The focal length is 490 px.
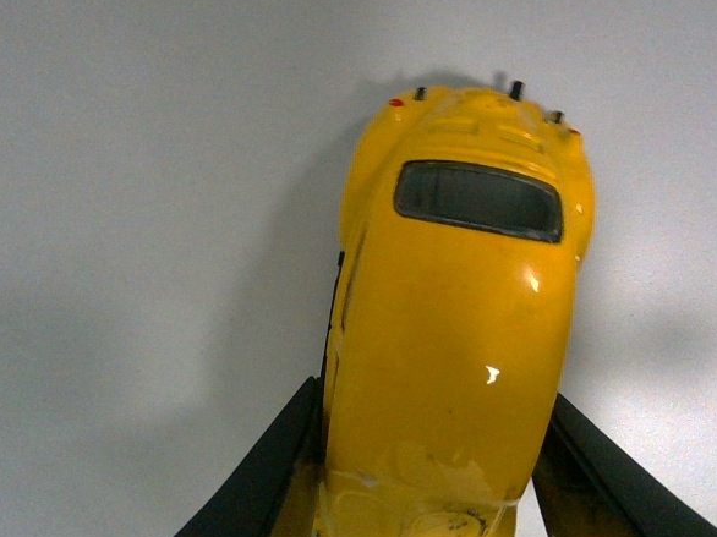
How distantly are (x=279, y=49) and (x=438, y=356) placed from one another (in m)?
0.07

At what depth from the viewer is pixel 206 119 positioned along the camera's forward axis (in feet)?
0.36

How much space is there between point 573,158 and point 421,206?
1.12 inches

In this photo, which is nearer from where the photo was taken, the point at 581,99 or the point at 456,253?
the point at 456,253

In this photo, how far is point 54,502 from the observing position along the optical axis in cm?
13.8

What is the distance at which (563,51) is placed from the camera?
95mm

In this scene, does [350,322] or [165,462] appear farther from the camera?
[165,462]

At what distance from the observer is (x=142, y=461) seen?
0.431 feet

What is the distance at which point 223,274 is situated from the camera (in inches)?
4.54

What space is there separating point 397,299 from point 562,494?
1.62 inches

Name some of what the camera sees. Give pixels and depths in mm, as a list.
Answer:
- toy [456,343]: 69 mm

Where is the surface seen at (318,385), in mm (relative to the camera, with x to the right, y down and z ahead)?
(-7, 21, 86)

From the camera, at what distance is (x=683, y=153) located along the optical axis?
96 millimetres

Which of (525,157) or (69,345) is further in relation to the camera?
(69,345)

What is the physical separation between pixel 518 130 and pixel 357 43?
4.3 cm

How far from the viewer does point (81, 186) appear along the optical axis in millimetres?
119

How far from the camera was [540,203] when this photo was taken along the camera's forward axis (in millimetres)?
70

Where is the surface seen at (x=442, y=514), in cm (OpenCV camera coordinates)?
(1.3, 3.9, 7.6)
